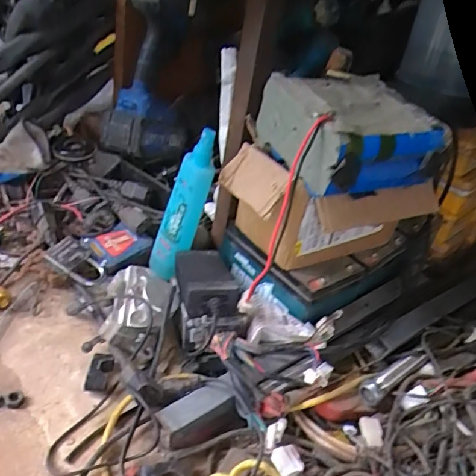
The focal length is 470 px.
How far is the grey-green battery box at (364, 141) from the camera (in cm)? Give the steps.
Edges: (256, 133), (450, 138)
Real span ~ 19.5 cm
Span in pixels = sqrt((450 - 256)**2 + (138 - 133)**2) = 194 px
Distance = focal length * real span / span in pixels = 470 * 19.5 / 194 = 47.2 cm
